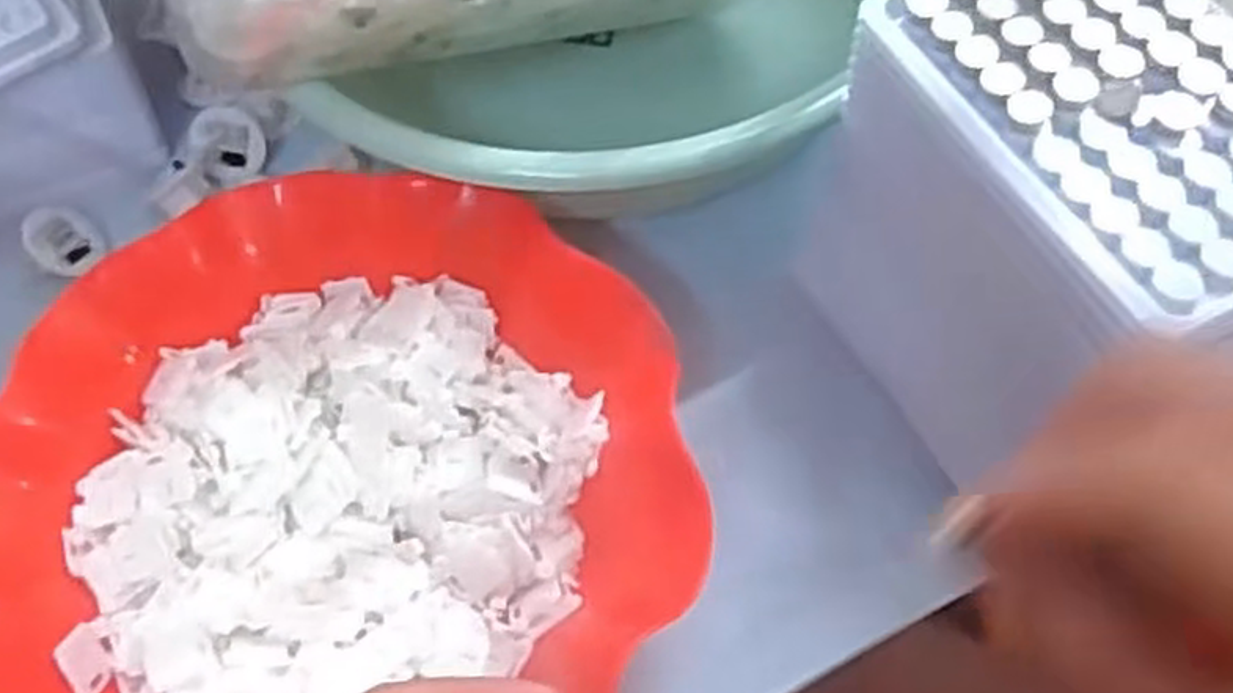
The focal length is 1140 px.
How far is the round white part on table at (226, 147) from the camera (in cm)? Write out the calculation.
Edges: (184, 147), (268, 147)
Real size ≈ 3.6 cm
Size in pixels = 268 − 184 = 84 px
Distance from the camera = focal length × real size ÷ size in pixels = 1140 × 3.6 ÷ 84 = 48.9 cm
